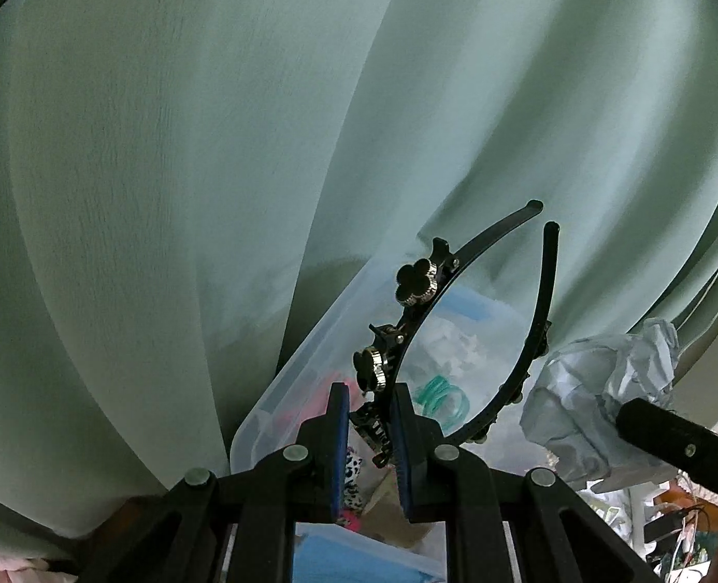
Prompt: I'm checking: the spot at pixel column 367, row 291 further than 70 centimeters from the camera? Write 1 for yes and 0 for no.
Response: 0

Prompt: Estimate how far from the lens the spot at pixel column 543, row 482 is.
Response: approximately 5.8 centimeters

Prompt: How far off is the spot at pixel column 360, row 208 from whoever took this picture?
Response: approximately 44.1 centimeters

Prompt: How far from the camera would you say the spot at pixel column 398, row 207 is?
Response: approximately 43.5 centimeters

